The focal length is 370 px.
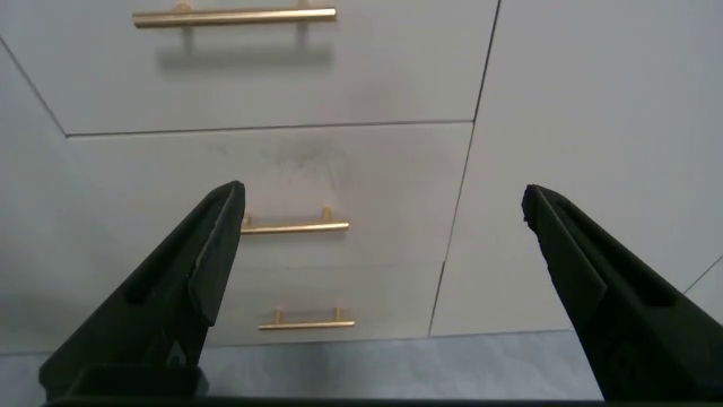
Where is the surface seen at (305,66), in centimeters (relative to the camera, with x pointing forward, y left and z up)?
(34.7, 5.1, 12.9)

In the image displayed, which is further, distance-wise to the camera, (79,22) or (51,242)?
(51,242)

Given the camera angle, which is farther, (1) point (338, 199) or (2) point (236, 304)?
(2) point (236, 304)

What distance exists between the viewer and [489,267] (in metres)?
0.601

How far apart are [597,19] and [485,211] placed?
25.4 cm

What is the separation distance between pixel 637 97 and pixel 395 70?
273 millimetres

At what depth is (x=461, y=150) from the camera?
0.438m

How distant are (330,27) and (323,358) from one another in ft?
2.107

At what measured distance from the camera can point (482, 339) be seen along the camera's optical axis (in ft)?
2.517

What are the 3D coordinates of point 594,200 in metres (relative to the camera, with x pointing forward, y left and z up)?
(0.503, -0.322, 0.003)

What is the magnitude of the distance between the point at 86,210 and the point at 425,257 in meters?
0.467

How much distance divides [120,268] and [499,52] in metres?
0.590

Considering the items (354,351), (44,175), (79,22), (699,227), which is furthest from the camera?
(354,351)

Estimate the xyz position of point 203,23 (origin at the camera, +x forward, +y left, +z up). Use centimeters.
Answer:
(28.6, 12.2, 14.0)

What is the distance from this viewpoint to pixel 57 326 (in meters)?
0.688

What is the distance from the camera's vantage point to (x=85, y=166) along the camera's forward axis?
0.409 m

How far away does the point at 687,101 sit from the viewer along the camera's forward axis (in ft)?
1.330

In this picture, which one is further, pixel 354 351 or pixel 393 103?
pixel 354 351

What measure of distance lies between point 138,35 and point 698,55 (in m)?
0.533

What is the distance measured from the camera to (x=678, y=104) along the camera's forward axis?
16.05 inches

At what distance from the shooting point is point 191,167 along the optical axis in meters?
0.420

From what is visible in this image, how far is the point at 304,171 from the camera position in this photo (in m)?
0.438

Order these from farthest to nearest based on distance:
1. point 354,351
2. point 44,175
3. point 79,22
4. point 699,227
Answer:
point 354,351 → point 699,227 → point 44,175 → point 79,22
